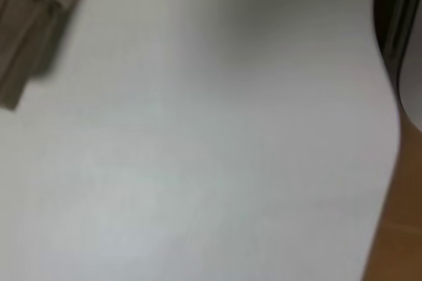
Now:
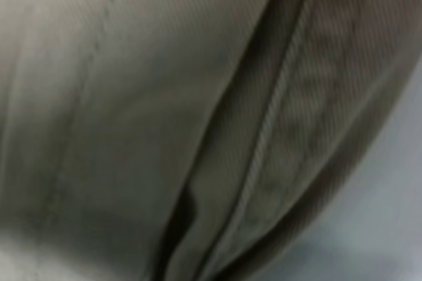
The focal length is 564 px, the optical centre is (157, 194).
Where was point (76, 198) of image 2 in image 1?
out of view
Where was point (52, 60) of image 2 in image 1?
out of view
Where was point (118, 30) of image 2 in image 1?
out of view
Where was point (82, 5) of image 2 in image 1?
out of view
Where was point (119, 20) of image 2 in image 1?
out of view
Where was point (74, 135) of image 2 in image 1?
out of view
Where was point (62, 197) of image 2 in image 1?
out of view
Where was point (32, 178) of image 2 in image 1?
out of view
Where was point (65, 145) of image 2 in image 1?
out of view
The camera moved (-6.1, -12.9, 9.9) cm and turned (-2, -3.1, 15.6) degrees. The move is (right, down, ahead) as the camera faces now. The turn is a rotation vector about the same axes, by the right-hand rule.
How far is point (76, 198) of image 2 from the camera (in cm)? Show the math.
Match in image 1: out of view, so can't triangulate
Estimated depth ≈ 11.5 cm
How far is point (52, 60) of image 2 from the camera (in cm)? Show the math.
Match in image 1: out of view, so can't triangulate
Estimated depth ≈ 10.1 cm
